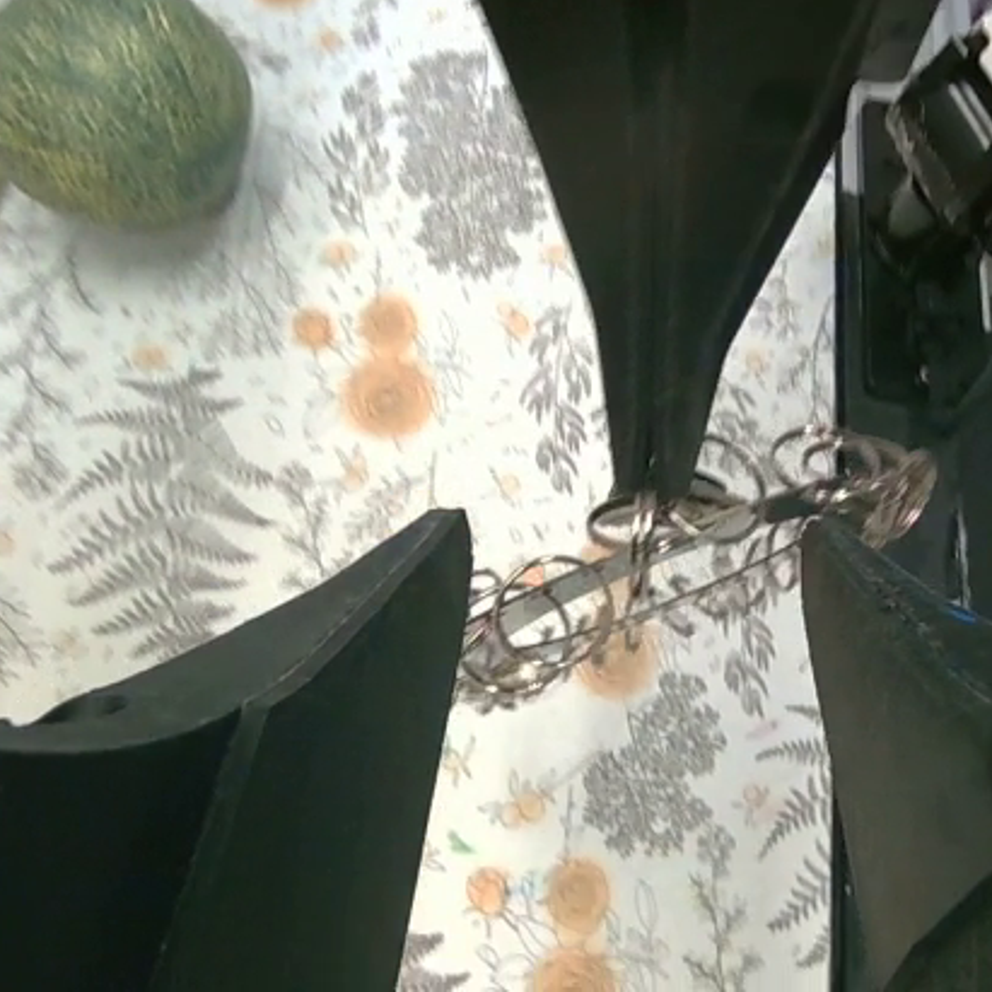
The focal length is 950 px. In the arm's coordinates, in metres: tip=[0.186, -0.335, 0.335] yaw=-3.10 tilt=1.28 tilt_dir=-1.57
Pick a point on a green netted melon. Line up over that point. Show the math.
Green netted melon: at (109, 88)
Where the gripper would land: (542, 720)
Gap right in the picture ≈ -0.201 m
Gap up in the picture ≈ 0.245 m
Picture right, in the arm's axes = (cos(yaw), sin(yaw)) = (cos(-3.10), sin(-3.10)) = (-0.999, -0.042)
Picture up, in the arm's axes = (-sin(yaw), cos(yaw)) = (0.042, -0.999)
Move = gap right * picture right + gap up * picture up = -0.201 * (-0.999, -0.042) + 0.245 * (0.042, -0.999) = (0.211, -0.236) m
Goal = tip + move = (0.186, -0.335) + (0.211, -0.236) = (0.397, -0.571) m
Distance to move = sqrt(0.211^2 + (-0.236)^2) = 0.317 m
Lined up before moving (within 0.02 m)? 0.317 >= 0.02, so no
